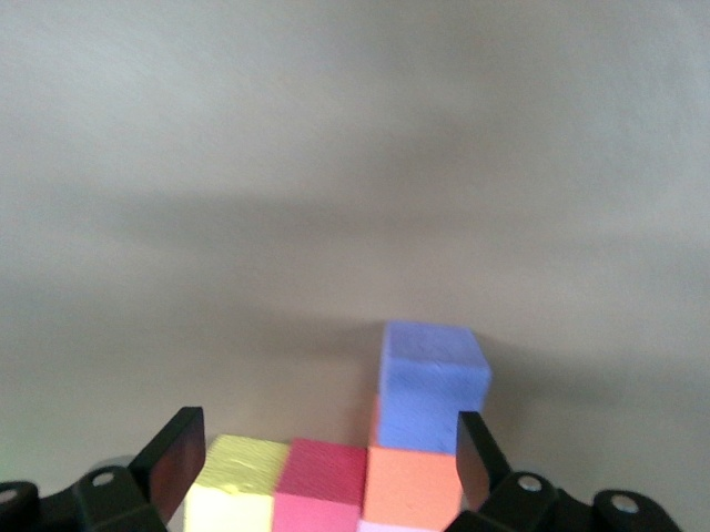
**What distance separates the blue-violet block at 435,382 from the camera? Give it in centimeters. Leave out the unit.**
24.7

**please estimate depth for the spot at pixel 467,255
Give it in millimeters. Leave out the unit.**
286

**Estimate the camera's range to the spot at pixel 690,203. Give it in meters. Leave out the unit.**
0.264

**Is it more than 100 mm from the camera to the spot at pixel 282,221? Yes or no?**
Yes

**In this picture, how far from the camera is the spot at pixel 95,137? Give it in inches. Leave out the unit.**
11.4

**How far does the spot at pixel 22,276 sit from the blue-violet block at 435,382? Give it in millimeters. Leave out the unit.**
313

